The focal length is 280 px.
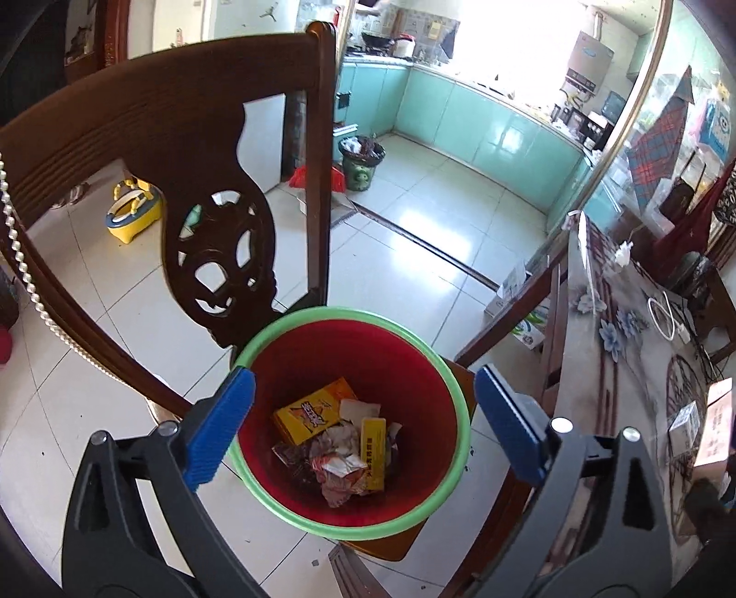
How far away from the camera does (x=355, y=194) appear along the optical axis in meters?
1.654

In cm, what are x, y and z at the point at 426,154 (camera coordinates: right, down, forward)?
(53.4, -121.3, 231.7)

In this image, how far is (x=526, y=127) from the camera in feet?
5.945

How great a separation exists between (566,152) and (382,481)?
8.477ft

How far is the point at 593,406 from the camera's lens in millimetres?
210

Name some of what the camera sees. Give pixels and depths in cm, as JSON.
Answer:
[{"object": "part-filled bin", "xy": [453, 391], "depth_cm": 28.2}]

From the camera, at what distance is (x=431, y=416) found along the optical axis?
32.4 cm

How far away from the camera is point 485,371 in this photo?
99 mm

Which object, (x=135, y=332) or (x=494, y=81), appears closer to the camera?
(x=135, y=332)

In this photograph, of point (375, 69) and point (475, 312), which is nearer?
point (475, 312)

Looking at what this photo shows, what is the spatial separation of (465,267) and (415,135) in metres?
1.668

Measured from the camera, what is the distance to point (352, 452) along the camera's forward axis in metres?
0.344

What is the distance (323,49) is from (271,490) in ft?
1.610

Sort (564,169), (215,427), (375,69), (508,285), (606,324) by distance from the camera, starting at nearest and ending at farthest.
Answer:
(215,427) < (606,324) < (508,285) < (375,69) < (564,169)

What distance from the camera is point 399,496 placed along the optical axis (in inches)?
10.44

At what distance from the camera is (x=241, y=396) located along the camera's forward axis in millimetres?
96

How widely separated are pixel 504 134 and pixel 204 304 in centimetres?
254.3

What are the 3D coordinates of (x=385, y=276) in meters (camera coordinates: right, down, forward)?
(0.084, -0.056, 1.294)
